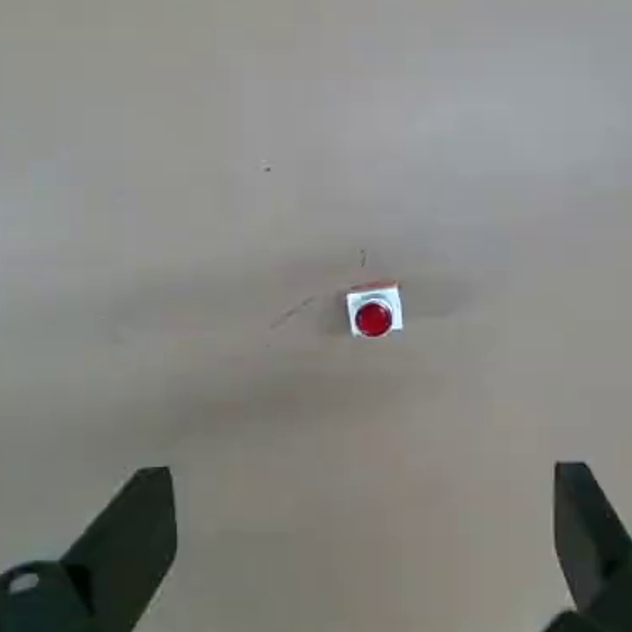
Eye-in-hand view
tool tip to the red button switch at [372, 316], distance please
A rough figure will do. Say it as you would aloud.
Twenty-eight centimetres.
